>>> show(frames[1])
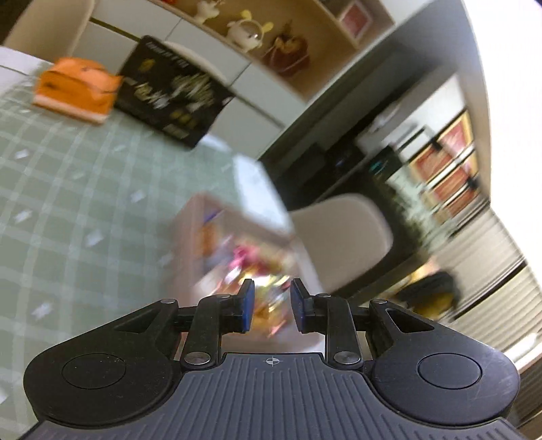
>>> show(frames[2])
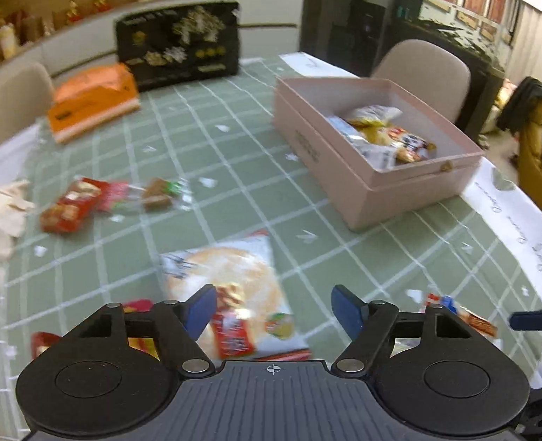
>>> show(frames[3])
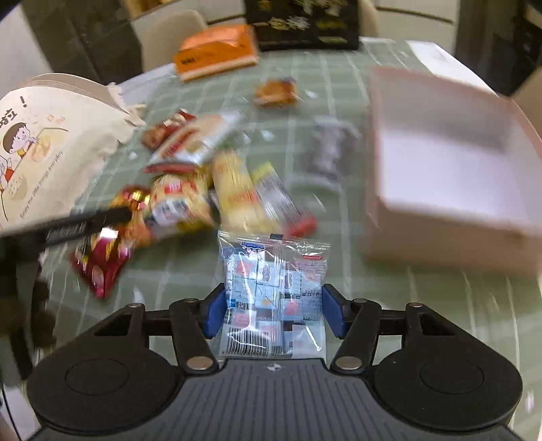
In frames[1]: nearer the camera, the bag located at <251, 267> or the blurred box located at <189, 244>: The blurred box
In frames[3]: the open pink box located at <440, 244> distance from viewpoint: 13.7 cm
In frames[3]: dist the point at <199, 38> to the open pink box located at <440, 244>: 49.3 cm
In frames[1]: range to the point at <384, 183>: 209.6 cm
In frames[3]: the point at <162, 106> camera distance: 36.8 cm
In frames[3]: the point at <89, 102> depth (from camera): 29.0 cm
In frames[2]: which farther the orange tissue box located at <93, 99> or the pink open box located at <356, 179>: The orange tissue box
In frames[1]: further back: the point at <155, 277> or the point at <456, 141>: The point at <456, 141>
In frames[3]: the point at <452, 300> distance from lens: 14.6 cm
